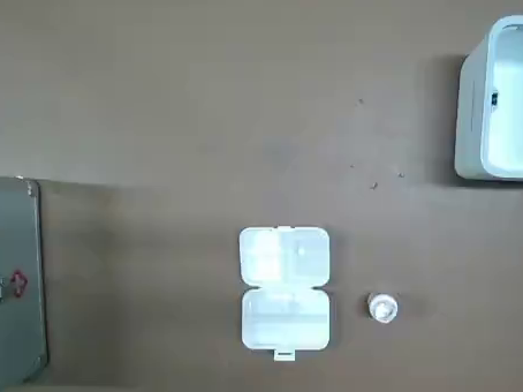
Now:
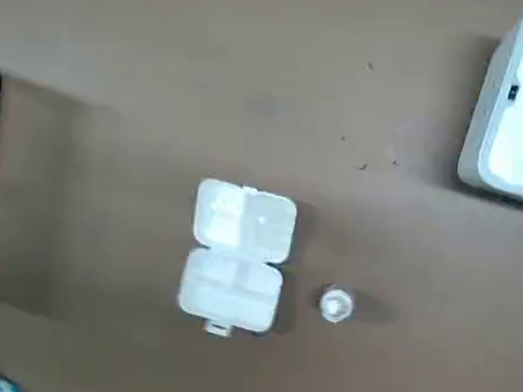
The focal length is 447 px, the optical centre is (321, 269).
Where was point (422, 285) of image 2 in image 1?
[449, 273]
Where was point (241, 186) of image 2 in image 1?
[276, 227]
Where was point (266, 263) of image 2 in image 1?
[312, 288]
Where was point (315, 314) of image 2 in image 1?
[365, 321]
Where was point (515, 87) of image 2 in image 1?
[495, 94]
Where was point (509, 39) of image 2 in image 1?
[477, 56]
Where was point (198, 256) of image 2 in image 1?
[251, 297]
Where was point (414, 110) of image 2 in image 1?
[406, 128]
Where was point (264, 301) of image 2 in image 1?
[318, 321]
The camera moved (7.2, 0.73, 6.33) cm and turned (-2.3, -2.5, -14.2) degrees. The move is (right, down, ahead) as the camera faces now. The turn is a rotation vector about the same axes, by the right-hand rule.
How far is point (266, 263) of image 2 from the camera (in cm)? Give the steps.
Same point in image 1: (312, 288)
Lens distortion: small
With the camera's turn undone = (312, 288) rotated by (2.3, 2.5, 14.2) degrees = (329, 270)
Parallax in x = 329 − 266 = 63 px
Pixels from centre = 329 − 321 = 8 px
Depth = (focal length × move right − pixels from centre × move ahead) ÷ parallax = (447 × 7.2 − 8 × 6.33) ÷ 63 = (3218.4 − 50.64) ÷ 63 = 3167.76 ÷ 63 = 50.3 cm
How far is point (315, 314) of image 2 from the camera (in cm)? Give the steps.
Same point in image 1: (365, 321)
Lens distortion: small
With the camera's turn undone = (365, 321) rotated by (2.3, 2.5, 14.2) degrees = (372, 315)
Parallax in x = 372 − 315 = 57 px
Pixels from centre = 372 − 321 = 51 px
Depth = (focal length × move right − pixels from centre × move ahead) ÷ parallax = (447 × 7.2 − 51 × 6.33) ÷ 57 = (3218.4 − 322.83) ÷ 57 = 2895.57 ÷ 57 = 50.8 cm
